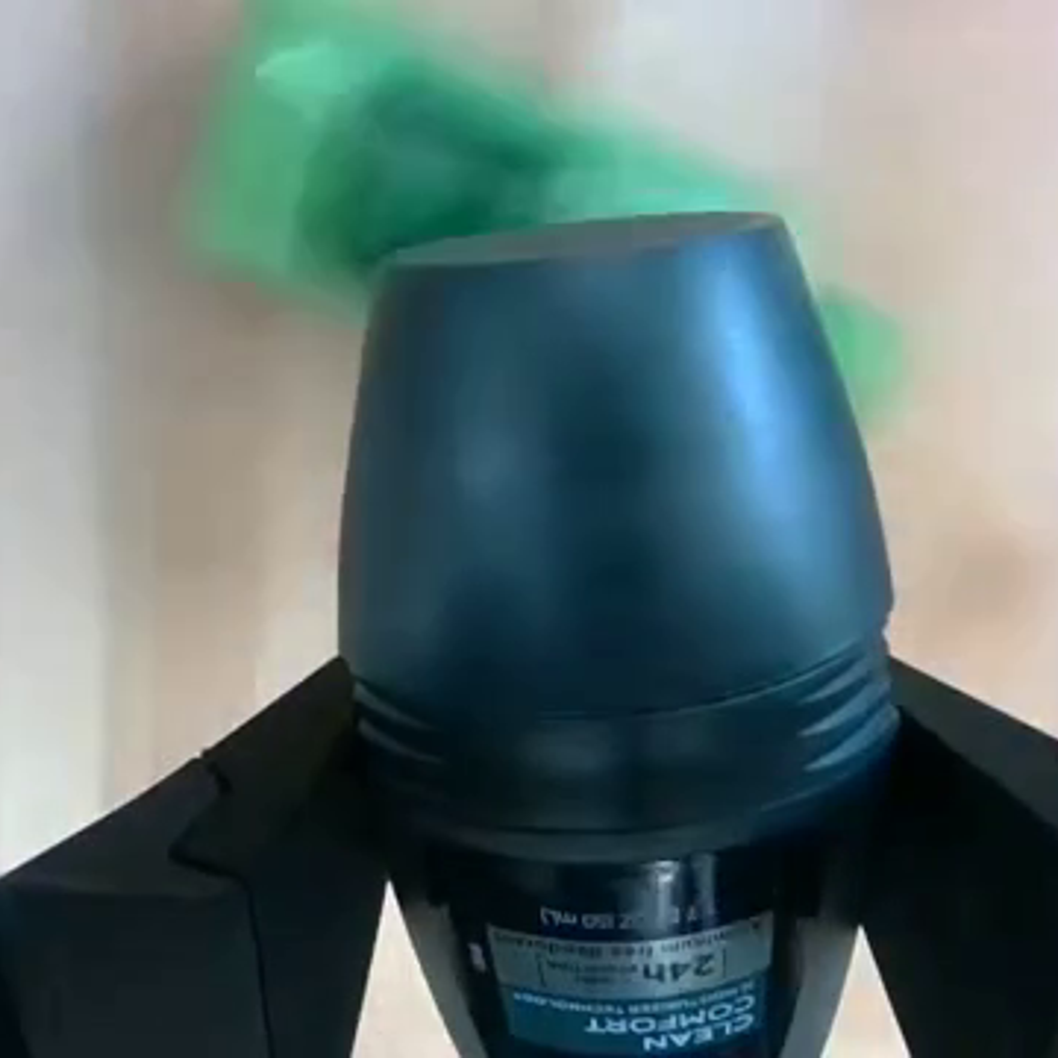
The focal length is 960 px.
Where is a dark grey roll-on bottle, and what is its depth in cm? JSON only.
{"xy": [618, 571], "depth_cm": 7.1}
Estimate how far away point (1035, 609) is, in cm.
17.0
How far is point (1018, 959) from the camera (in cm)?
6.7
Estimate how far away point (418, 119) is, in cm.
13.2
